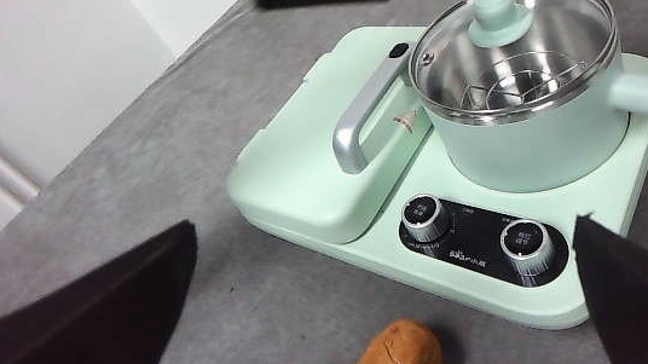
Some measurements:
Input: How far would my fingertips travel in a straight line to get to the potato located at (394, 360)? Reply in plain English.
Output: Roughly 292 millimetres.
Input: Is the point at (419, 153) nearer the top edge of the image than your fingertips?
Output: Yes.
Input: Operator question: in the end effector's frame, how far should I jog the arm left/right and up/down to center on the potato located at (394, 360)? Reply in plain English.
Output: You'd move 6 millimetres right and 228 millimetres down.
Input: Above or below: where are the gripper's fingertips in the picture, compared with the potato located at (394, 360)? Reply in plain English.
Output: The gripper's fingertips appear above the potato located at (394, 360) in the picture.
